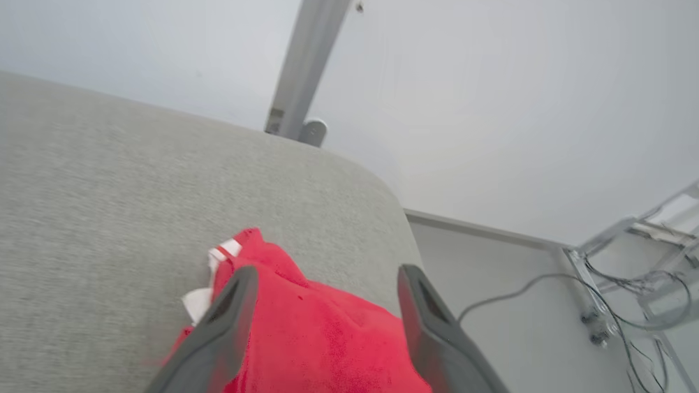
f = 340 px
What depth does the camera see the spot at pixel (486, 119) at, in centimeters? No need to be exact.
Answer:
The camera is 75 centimeters from the spot at pixel (486, 119).
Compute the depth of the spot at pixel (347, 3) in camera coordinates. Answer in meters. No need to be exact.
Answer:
0.51 meters.
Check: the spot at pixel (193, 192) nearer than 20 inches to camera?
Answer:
yes
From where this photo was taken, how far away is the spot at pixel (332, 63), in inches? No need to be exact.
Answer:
Estimated at 23 inches.
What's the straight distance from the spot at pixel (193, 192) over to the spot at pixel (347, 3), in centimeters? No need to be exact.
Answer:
The distance is about 38 centimeters.
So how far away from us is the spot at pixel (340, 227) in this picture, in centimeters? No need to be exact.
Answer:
35 centimeters or so.
